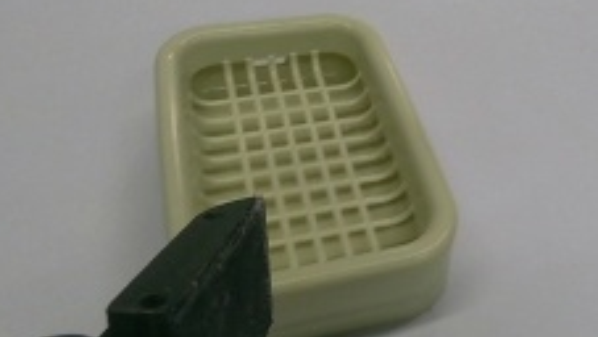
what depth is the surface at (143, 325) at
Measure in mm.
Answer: That's 69mm.
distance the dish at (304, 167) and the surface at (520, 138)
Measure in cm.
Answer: The distance is about 9.7cm.
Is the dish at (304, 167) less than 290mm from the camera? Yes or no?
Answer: yes
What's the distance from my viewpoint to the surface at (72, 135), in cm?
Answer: About 24.1cm.
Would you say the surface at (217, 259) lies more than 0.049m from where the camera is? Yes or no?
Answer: yes
